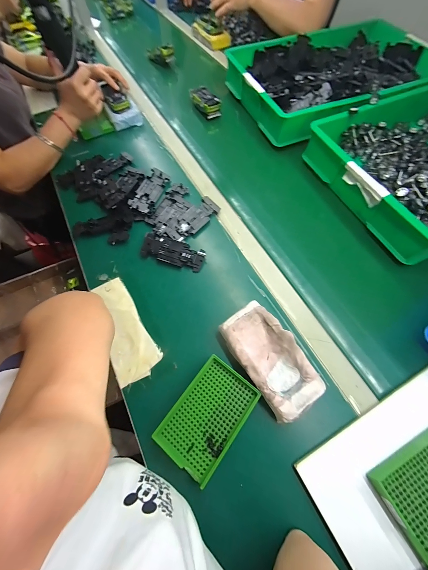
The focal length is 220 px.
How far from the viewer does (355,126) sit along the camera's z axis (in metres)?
0.503

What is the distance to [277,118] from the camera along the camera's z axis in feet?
1.751

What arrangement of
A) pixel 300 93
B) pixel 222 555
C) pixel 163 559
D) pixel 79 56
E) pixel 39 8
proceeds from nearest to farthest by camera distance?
pixel 163 559
pixel 222 555
pixel 39 8
pixel 300 93
pixel 79 56

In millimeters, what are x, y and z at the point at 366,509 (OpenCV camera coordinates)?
(191, 281, 269)

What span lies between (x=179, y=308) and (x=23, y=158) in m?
0.522

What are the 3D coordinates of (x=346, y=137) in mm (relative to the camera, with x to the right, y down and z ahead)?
(322, -360, 525)

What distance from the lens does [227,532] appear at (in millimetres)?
258

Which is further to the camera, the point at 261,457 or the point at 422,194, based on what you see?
the point at 422,194

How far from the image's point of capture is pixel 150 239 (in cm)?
44.0

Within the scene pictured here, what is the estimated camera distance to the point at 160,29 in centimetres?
105.6

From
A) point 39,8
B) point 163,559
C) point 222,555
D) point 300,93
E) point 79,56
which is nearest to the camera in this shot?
point 163,559

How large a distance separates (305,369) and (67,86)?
29.49 inches

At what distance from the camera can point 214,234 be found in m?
0.456

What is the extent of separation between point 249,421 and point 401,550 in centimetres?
20.8

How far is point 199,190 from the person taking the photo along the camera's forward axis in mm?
509

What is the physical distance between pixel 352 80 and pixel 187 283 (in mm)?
663

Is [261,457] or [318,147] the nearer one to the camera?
[261,457]

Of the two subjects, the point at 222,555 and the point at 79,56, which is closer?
the point at 222,555

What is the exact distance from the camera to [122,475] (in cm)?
20.7

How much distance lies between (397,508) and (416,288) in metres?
0.363

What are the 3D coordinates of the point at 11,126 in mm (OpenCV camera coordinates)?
(-498, -390, 531)

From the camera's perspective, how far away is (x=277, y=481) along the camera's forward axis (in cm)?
28.4

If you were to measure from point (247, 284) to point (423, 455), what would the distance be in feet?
1.080
